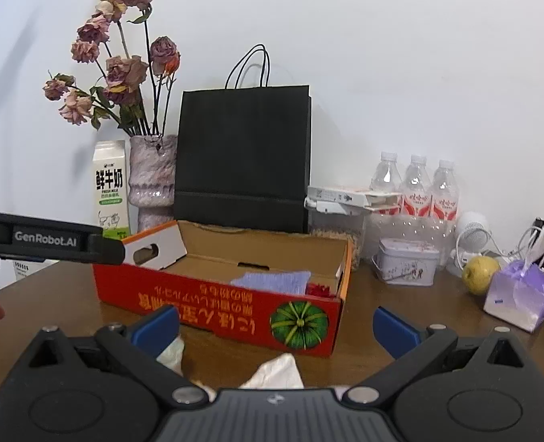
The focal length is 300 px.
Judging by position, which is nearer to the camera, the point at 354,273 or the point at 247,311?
the point at 247,311

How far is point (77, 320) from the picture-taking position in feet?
1.013

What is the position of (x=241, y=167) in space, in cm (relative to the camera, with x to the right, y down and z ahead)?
(-5.4, -9.6, 52.6)

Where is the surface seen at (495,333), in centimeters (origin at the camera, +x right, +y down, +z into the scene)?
(7.2, 3.5, 7.1)

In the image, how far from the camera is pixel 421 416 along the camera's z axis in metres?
0.043

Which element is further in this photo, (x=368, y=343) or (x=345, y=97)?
(x=345, y=97)

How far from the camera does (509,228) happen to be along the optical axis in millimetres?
524

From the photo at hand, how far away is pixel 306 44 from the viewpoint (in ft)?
1.834

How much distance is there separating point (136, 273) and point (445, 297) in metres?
0.464

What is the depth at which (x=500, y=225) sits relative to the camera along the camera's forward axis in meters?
0.529

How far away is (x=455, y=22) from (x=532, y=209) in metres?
0.469

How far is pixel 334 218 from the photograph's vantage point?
20.35 inches

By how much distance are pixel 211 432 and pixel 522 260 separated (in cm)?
50.7

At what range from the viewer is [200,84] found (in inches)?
24.64

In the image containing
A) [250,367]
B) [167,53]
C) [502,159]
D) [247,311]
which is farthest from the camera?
[502,159]

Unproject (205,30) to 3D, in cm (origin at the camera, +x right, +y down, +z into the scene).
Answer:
(-16.0, -45.7, 59.6)

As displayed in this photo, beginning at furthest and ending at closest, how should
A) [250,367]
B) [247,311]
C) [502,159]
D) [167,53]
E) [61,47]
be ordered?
1. [61,47]
2. [502,159]
3. [167,53]
4. [247,311]
5. [250,367]

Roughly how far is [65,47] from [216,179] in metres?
0.794

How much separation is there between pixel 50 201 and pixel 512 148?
1.330m

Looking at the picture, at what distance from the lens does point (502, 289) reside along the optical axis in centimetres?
33.7

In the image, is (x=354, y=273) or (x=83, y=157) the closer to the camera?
(x=354, y=273)

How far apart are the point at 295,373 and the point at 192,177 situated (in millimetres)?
433

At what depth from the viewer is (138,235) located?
44.8 cm
